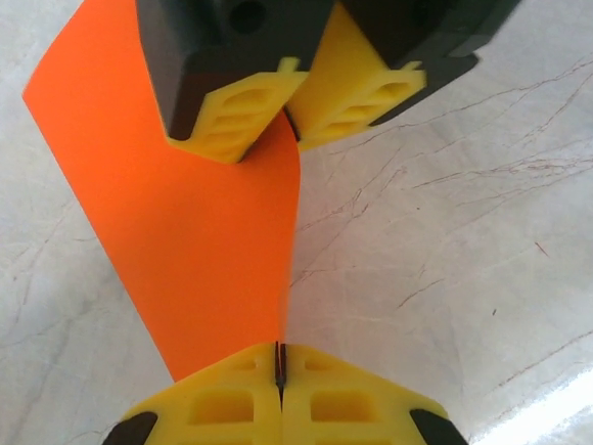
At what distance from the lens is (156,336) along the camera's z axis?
6.15 inches

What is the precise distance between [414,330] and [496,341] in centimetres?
2.6

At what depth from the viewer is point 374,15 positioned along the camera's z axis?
86 millimetres

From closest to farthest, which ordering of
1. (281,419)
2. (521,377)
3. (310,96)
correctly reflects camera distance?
(281,419)
(310,96)
(521,377)

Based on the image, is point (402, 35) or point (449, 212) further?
point (449, 212)

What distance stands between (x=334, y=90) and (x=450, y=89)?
0.230 ft

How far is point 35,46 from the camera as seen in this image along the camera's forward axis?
0.641ft

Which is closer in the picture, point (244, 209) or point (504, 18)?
point (504, 18)

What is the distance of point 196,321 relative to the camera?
0.149 meters

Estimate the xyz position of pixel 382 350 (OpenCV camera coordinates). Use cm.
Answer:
(3.0, 4.5, 14.2)

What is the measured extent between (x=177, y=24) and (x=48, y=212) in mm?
149

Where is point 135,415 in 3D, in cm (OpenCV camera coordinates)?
(-2.5, 3.0, 6.2)

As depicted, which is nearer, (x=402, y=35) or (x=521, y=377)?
(x=402, y=35)

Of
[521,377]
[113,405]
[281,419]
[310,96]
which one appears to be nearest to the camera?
[281,419]

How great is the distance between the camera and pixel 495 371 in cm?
13.4

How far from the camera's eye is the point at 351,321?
146mm

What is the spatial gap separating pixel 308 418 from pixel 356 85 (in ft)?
0.237

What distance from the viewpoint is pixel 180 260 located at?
151 mm

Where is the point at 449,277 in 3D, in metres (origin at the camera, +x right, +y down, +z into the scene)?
(0.053, 0.019, 0.141)

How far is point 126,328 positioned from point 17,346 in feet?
0.180

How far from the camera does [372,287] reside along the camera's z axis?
0.479ft

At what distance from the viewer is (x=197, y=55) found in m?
0.066

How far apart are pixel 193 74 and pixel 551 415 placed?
0.472 feet
